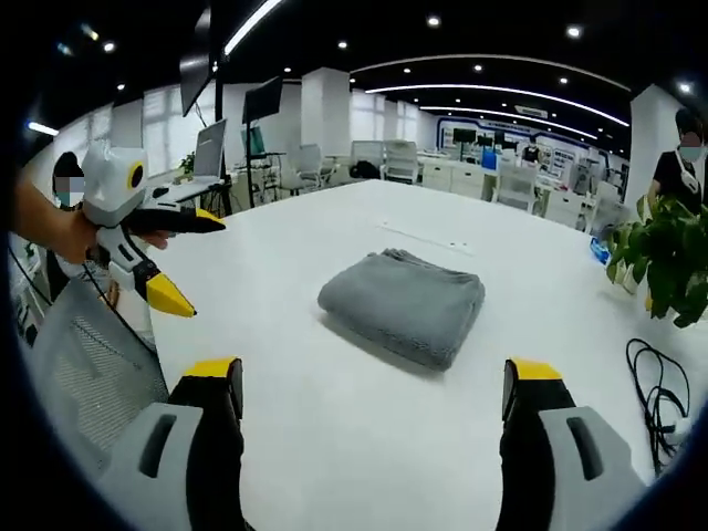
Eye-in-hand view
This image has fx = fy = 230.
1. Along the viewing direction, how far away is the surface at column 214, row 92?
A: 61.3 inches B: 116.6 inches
B
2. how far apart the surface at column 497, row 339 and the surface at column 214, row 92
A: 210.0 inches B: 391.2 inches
A
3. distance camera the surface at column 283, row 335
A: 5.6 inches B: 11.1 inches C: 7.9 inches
B
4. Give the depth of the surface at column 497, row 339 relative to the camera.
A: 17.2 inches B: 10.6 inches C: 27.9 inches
B
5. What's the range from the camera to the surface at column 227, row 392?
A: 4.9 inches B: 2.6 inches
B
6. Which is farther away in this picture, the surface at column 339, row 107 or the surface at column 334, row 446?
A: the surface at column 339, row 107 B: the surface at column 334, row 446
A
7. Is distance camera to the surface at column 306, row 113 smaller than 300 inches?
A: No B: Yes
B
